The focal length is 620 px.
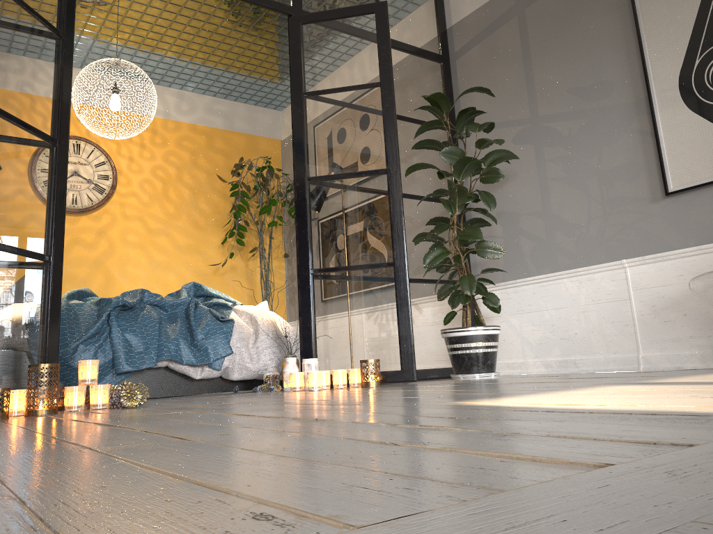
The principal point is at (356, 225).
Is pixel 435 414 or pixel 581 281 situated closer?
pixel 435 414

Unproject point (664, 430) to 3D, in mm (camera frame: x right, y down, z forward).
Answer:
(416, 278, 831)

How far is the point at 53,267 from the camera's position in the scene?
277 cm

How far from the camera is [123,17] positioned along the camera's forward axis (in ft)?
16.4

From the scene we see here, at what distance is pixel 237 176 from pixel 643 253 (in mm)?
3756

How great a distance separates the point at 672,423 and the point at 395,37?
3.90m

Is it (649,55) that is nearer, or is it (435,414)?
(435,414)

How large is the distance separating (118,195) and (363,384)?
140 inches

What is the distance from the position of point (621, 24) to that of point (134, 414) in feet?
10.7

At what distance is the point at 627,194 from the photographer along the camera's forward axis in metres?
3.44

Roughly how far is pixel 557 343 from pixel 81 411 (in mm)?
2644

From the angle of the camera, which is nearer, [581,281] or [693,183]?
[693,183]

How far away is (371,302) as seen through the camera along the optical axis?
136 inches

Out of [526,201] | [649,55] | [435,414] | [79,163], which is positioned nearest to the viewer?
[435,414]

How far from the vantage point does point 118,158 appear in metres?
5.79

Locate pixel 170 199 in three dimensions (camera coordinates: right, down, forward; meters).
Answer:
(-1.81, -0.25, 5.99)

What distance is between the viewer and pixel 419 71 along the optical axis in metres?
4.52

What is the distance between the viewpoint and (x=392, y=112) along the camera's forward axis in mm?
3664

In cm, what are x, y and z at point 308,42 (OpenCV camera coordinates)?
(-30, -115, 388)

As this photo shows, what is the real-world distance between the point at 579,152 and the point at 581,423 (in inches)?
119

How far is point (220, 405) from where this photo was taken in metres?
2.24

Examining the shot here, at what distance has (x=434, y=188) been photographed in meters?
4.35

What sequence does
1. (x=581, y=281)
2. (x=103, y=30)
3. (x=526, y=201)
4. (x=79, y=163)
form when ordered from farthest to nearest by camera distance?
(x=79, y=163)
(x=103, y=30)
(x=526, y=201)
(x=581, y=281)
